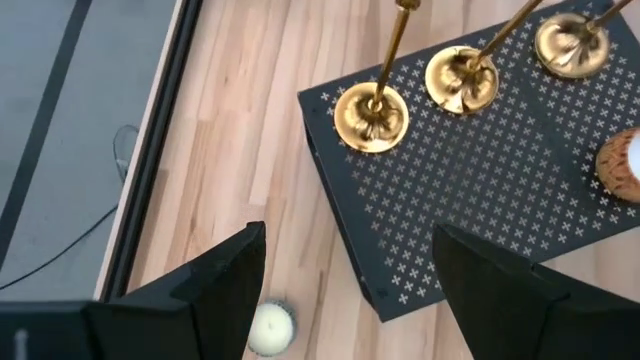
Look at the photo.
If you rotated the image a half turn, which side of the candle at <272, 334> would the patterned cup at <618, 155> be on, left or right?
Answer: Left
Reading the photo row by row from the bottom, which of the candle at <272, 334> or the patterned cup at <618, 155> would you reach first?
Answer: The candle
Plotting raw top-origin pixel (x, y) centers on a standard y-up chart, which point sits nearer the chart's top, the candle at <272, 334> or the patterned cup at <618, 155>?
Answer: The candle
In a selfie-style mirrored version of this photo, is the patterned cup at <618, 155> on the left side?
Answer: Yes
